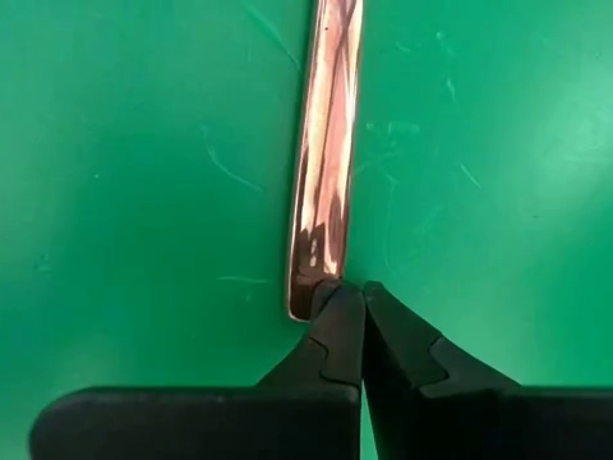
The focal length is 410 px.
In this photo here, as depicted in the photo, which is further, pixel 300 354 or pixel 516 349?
pixel 516 349

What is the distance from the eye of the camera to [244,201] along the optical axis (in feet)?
0.351

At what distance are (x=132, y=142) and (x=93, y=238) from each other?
0.024m

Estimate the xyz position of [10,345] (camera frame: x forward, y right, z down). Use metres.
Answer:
(0.096, -0.068, 0.027)

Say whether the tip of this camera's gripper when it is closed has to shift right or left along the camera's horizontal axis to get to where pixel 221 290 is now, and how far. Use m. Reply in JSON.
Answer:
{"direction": "left", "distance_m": 0.036}

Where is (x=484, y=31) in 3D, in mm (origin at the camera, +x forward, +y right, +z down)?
(117, 52, -57)

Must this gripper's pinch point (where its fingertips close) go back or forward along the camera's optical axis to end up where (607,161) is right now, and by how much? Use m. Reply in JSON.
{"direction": "forward", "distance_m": 0.026}

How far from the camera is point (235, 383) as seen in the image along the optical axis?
112mm

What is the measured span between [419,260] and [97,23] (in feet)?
0.329

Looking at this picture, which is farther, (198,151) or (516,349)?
(516,349)

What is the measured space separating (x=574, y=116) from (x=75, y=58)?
0.141 metres

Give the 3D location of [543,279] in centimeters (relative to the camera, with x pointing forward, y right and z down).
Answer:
(13.3, 7.9, 1.6)

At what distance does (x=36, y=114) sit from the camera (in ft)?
0.300

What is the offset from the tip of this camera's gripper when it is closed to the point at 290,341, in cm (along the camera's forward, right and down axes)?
(0.6, -1.8, 1.1)

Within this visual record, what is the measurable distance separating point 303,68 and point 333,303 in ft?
0.197

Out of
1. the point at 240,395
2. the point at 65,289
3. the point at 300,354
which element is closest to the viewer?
the point at 240,395

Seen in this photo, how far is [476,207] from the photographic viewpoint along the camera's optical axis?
4.86 inches

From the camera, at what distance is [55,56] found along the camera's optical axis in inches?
3.59

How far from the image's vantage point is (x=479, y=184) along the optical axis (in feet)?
0.402

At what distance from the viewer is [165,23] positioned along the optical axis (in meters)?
0.097

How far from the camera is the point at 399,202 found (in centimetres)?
11.7

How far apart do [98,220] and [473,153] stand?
103 millimetres

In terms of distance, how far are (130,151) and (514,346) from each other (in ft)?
0.422

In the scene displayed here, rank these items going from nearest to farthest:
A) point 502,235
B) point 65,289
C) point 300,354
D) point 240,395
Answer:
point 240,395 → point 300,354 → point 65,289 → point 502,235

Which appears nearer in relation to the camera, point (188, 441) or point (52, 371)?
point (188, 441)

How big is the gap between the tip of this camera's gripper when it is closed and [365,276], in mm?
11

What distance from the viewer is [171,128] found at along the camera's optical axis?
0.327 feet
